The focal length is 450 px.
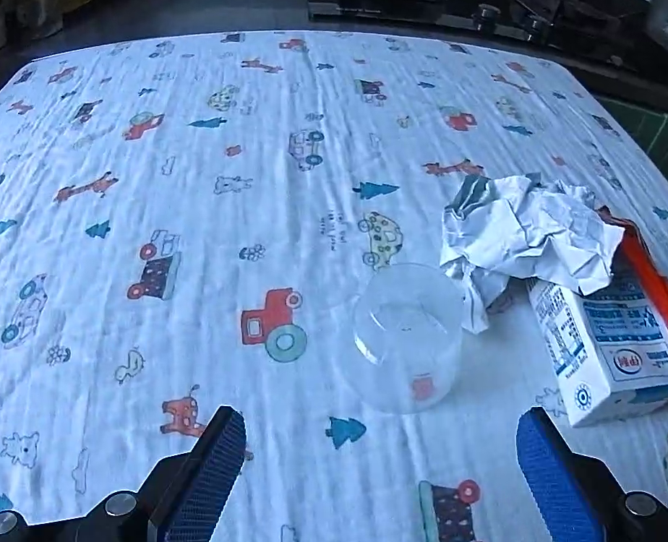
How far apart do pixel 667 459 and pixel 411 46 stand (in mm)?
522

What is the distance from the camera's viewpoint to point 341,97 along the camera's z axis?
0.400 meters

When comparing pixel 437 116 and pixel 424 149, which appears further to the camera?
pixel 437 116

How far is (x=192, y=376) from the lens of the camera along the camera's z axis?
0.698 feet

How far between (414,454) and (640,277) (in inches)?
6.07

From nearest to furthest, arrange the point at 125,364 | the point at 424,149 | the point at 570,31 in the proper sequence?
the point at 125,364 → the point at 424,149 → the point at 570,31

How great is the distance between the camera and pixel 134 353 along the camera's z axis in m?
0.218

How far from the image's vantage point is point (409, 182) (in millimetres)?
322

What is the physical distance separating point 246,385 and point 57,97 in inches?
16.33

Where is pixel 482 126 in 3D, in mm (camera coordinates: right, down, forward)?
(137, -138, 391)

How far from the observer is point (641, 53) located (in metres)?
0.801

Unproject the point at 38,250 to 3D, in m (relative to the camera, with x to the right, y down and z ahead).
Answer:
(-0.205, -0.017, 0.261)

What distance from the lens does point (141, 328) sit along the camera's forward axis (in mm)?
228

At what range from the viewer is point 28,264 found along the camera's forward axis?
9.94 inches

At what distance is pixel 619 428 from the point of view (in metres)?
0.203

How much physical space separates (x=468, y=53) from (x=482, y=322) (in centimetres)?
44.6

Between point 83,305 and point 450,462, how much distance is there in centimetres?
21.9

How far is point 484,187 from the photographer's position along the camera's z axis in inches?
9.60

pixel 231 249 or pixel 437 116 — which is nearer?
pixel 231 249

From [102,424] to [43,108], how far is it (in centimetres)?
38.0

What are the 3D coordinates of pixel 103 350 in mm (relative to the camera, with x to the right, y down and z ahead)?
(-126, 41, 218)

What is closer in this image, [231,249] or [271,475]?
[271,475]

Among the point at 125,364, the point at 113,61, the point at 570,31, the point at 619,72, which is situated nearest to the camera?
the point at 125,364
